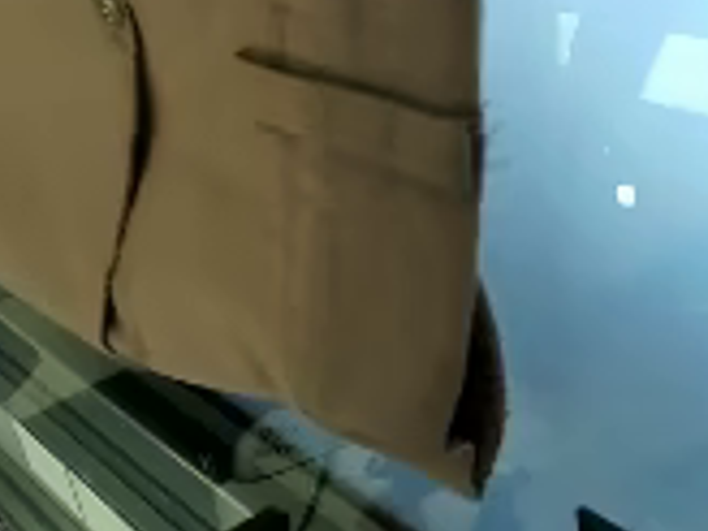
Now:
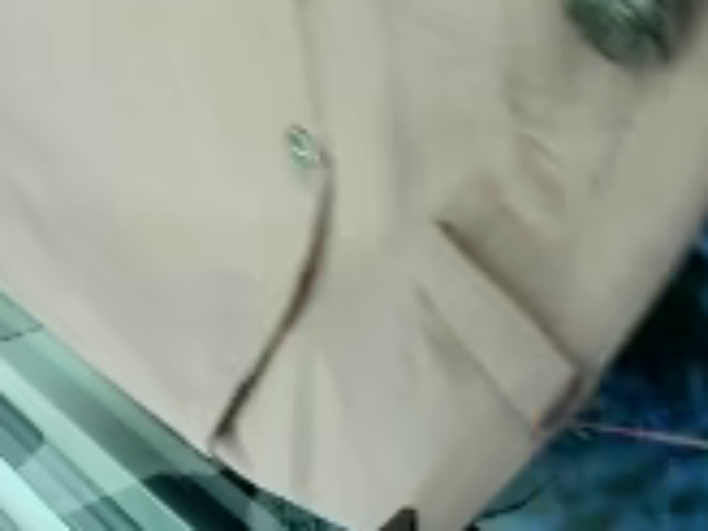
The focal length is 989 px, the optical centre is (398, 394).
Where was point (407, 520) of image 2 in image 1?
on the gripper
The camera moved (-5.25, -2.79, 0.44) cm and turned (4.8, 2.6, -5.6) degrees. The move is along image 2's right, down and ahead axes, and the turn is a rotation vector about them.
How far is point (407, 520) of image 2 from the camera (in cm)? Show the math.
In image 1: it moves with the camera, so can't triangulate
Estimated depth ≈ 15.8 cm
